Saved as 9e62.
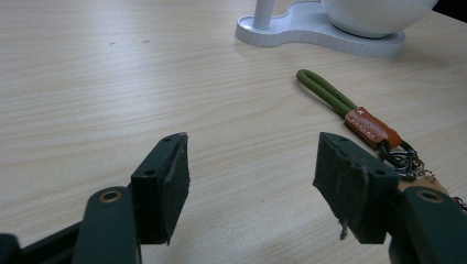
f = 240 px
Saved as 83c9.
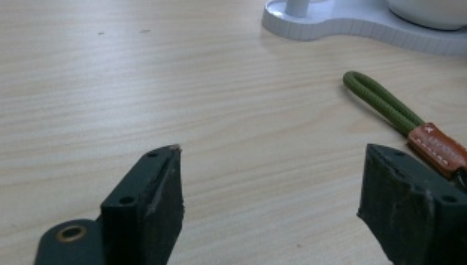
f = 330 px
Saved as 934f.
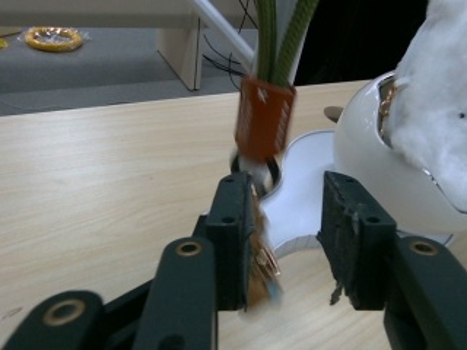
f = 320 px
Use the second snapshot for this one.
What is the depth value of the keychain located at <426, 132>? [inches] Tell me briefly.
About 7.3 in from the camera.
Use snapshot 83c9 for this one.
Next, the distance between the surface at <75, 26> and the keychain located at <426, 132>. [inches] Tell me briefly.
Straight line: 10.3 in.
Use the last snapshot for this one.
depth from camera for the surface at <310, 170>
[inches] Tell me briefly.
Close to 11.4 in.
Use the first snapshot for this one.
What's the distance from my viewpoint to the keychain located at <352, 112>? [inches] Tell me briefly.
Close to 7.4 in.
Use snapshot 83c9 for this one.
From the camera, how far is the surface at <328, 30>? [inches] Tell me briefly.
Close to 11.7 in.
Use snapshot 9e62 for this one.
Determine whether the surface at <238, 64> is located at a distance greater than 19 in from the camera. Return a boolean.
false
